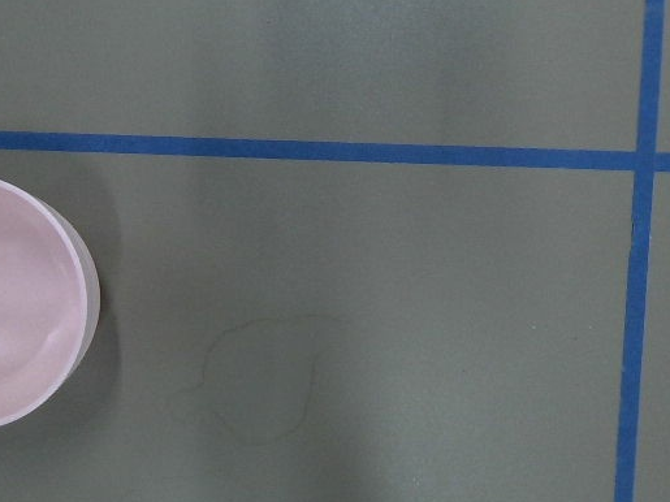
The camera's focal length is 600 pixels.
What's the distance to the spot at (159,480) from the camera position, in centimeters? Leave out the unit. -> 34
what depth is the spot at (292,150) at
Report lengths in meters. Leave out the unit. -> 0.33
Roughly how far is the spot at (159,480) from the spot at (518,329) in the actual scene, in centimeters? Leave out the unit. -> 22
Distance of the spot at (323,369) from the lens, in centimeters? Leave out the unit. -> 33
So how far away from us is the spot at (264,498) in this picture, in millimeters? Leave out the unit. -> 335
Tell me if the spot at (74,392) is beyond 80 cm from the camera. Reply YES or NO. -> NO
